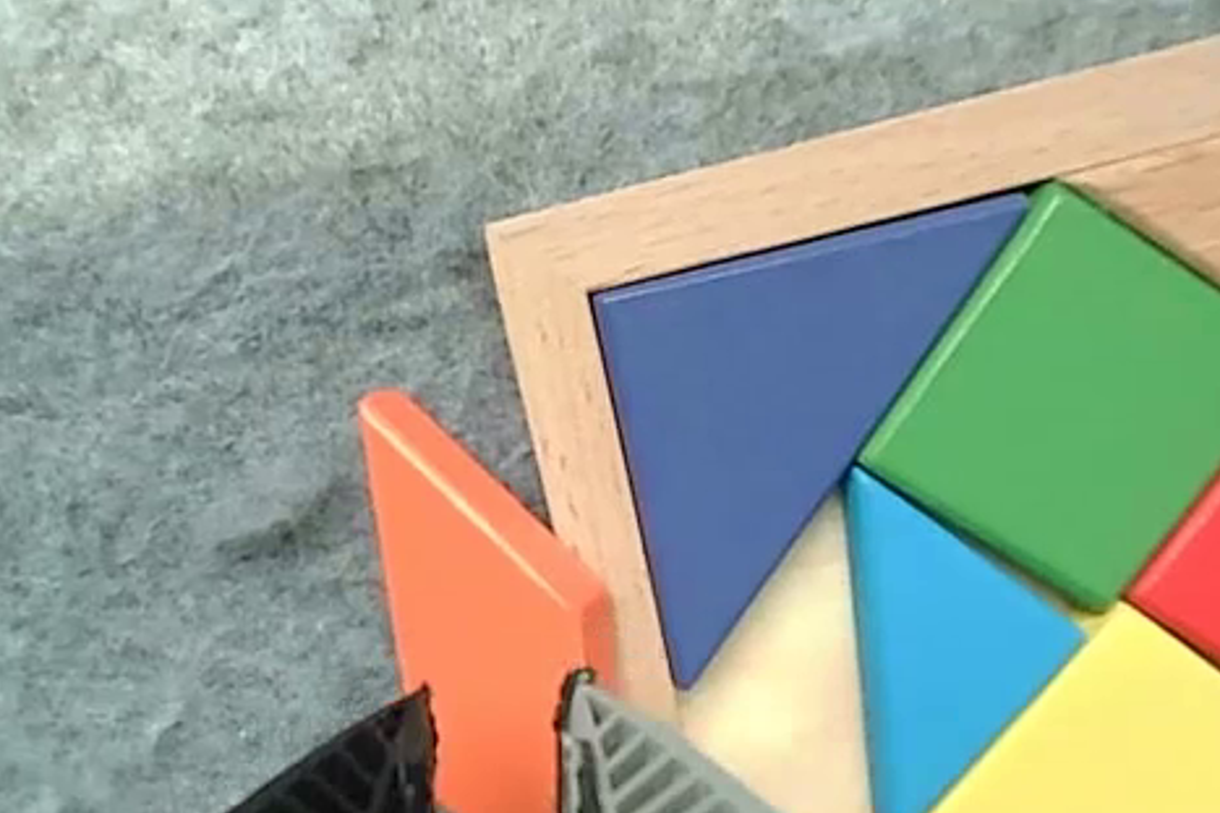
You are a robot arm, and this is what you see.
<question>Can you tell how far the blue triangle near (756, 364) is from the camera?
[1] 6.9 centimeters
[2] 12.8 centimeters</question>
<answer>[2]</answer>
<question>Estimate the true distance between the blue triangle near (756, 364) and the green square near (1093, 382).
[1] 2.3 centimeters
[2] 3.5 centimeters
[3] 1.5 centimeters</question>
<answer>[2]</answer>
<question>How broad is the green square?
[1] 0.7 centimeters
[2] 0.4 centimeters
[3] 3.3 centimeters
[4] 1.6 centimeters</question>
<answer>[3]</answer>
